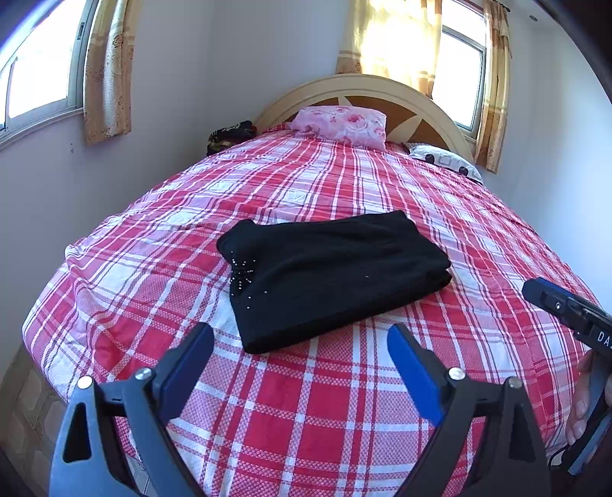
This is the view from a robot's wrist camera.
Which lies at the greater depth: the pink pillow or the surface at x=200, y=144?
the surface at x=200, y=144

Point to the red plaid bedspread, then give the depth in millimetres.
x=306, y=412, 159 millimeters

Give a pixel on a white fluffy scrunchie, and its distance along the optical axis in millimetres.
There isn't a white fluffy scrunchie in this view.

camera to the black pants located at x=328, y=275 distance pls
262 millimeters

